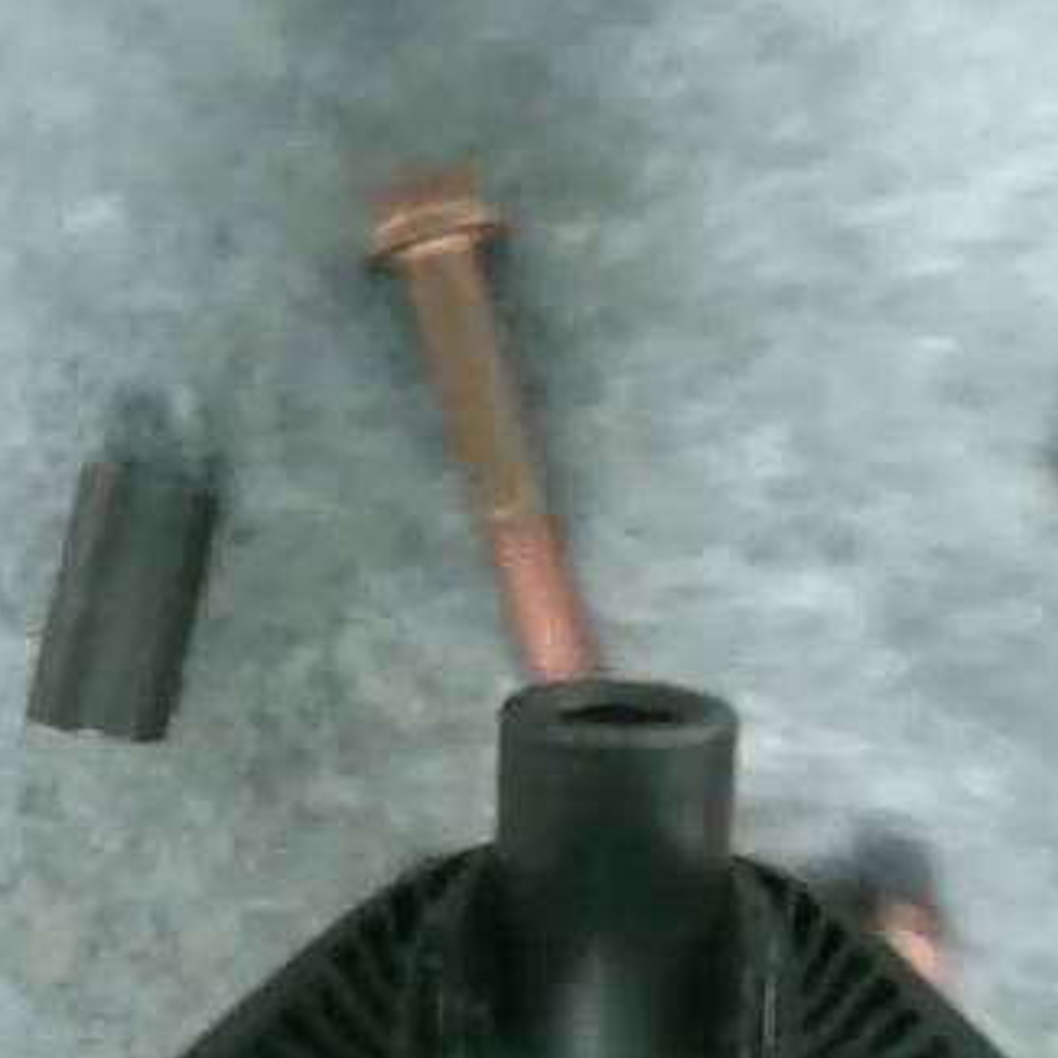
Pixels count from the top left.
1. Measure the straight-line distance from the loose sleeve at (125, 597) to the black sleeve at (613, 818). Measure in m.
0.101 metres
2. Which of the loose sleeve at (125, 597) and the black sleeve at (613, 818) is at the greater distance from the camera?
the loose sleeve
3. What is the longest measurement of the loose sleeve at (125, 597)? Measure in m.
0.047 metres
